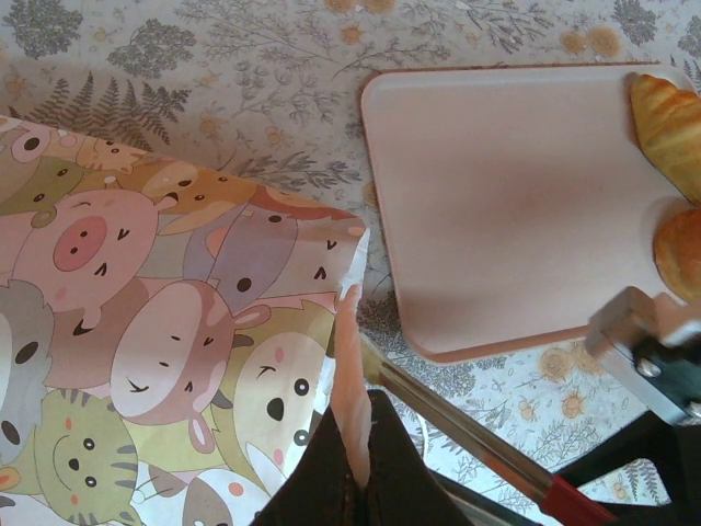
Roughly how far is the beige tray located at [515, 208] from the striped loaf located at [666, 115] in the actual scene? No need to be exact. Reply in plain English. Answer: The beige tray located at [515, 208] and the striped loaf located at [666, 115] sit about 18cm from each other.
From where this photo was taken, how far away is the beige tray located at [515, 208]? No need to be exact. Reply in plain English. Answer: From the look of it, the beige tray located at [515, 208] is 40cm from the camera.
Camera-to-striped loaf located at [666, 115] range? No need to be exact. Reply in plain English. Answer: The distance between the camera and the striped loaf located at [666, 115] comes out to 42cm.
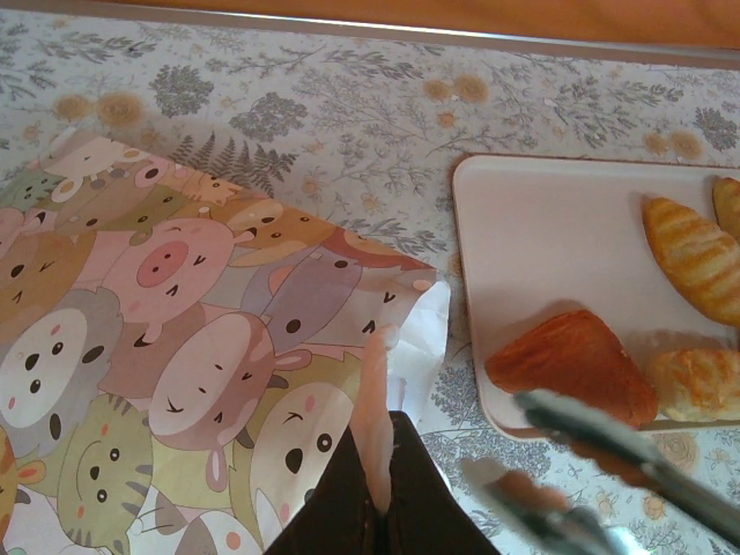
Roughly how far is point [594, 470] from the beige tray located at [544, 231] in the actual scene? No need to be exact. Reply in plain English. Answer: Point [594, 470] and the beige tray located at [544, 231] sit about 22cm from each other.
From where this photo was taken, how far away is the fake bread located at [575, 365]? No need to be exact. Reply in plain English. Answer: From the look of it, the fake bread located at [575, 365] is 35cm from the camera.
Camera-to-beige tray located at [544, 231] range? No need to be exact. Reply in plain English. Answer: The distance between the camera and the beige tray located at [544, 231] comes out to 44cm.
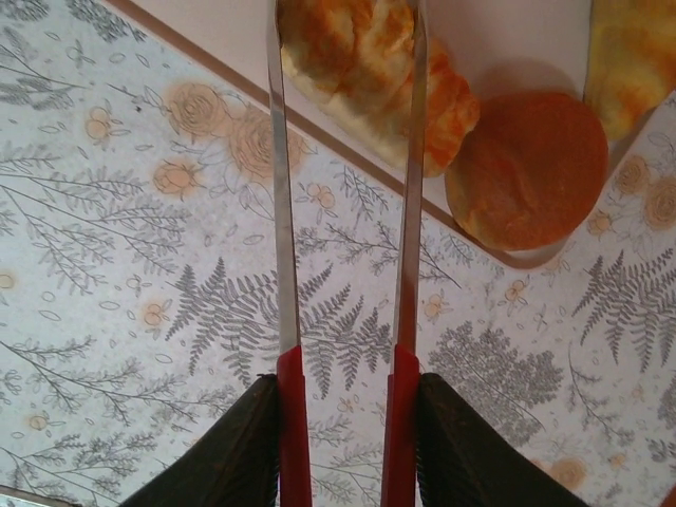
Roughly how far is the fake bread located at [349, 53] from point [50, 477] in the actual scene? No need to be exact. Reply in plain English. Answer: The fake bread located at [349, 53] and point [50, 477] sit about 30cm from each other.
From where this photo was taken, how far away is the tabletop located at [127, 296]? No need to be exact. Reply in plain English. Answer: From the look of it, the tabletop located at [127, 296] is 24cm from the camera.
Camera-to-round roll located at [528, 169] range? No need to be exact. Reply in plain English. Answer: The distance between the camera and the round roll located at [528, 169] comes out to 22cm.
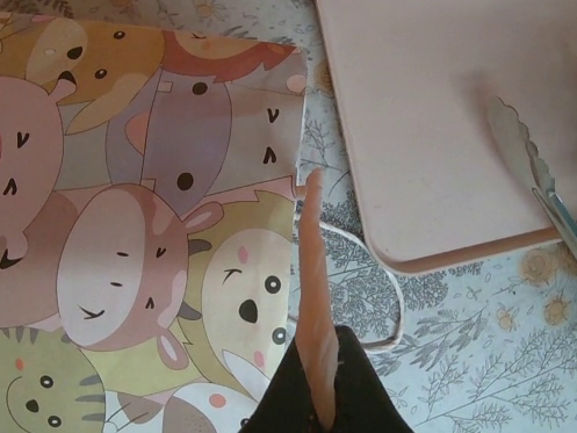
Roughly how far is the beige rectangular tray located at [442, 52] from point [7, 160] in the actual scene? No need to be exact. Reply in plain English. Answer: The beige rectangular tray located at [442, 52] and point [7, 160] sit about 30cm from each other.
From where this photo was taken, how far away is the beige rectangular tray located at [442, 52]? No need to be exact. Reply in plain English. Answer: From the look of it, the beige rectangular tray located at [442, 52] is 34cm from the camera.
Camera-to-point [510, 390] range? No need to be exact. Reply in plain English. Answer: The distance between the camera and point [510, 390] comes out to 34cm.
